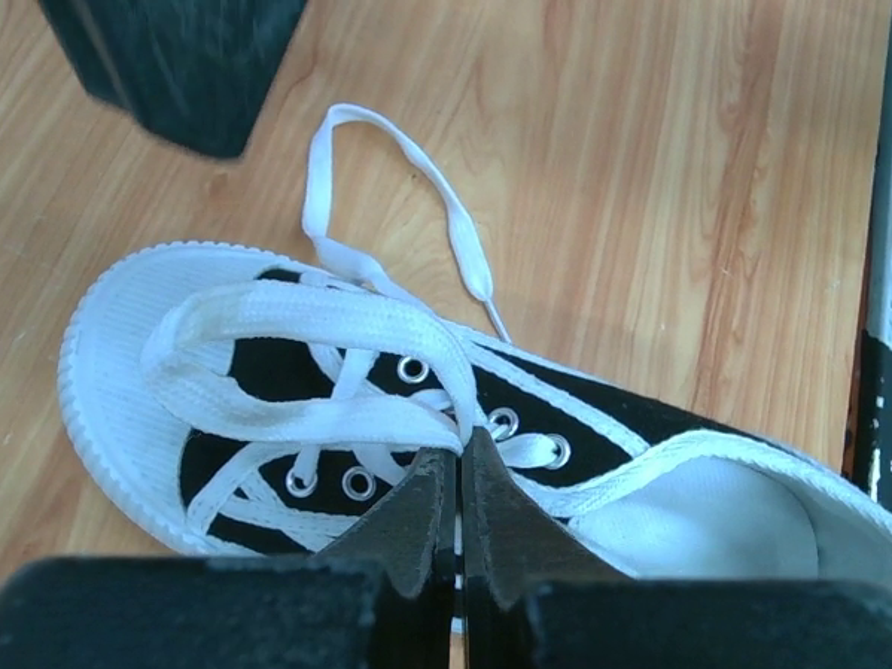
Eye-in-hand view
<question>Is the closest approach of the TCP's axis to the shoe @ column 264, row 380 within 0.032 metres? Answer yes or no.</question>
<answer>No.</answer>
<question>In the direction the gripper is pointing, how far off is the shoe @ column 264, row 380? (Unit: metres)</question>
<answer>0.025 metres.</answer>
